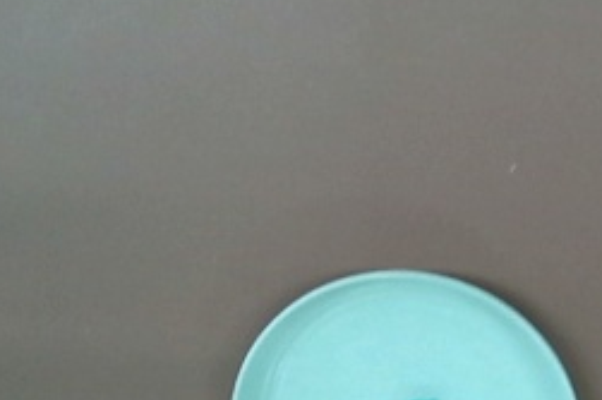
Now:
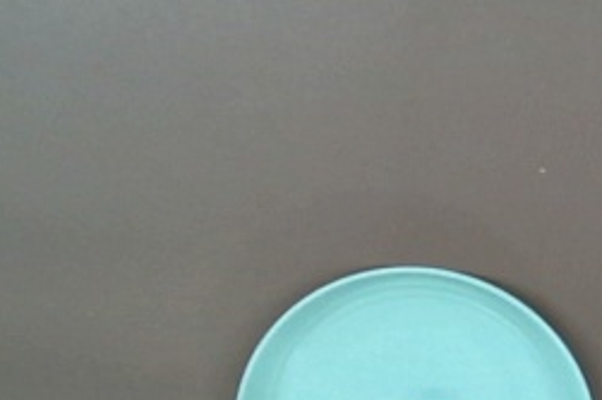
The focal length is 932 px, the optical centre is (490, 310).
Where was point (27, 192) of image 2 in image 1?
[18, 217]
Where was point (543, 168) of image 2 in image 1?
[512, 167]
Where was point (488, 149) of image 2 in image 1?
[457, 151]
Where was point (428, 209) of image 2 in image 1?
[403, 213]
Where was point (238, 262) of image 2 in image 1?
[224, 273]
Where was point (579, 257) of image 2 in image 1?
[554, 251]
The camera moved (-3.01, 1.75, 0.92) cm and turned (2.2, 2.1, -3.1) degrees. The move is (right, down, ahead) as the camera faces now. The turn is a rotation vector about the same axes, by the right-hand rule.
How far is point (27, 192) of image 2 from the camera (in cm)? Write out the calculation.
Match in image 1: (18, 217)
Lens distortion: small
With the camera's turn undone = (18, 217) rotated by (-2.2, -2.1, 3.1) degrees = (-19, 225)
Parallax in x = -19 − 27 = -46 px
Pixels from centre = -19 − 490 = -509 px
Depth = (focal length × move right − pixels from centre × move ahead) / parallax = (932 × (-3.01) − (-509) × 0.92) / (-46) = (-2805.32 − (-468.28)) / (-46) = -2337.04 / (-46) = 50.8 cm
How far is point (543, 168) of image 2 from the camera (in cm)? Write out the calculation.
Match in image 1: (512, 167)
Lens distortion: small
With the camera's turn undone = (512, 167) rotated by (-2.2, -2.1, 3.1) degrees = (485, 204)
Parallax in x = 485 − 543 = -58 px
Pixels from centre = 485 − 490 = -5 px
Depth = (focal length × move right − pixels from centre × move ahead) / parallax = (932 × (-3.01) − (-5) × 0.92) / (-58) = (-2805.32 − (-4.6)) / (-58) = -2800.72 / (-58) = 48.3 cm
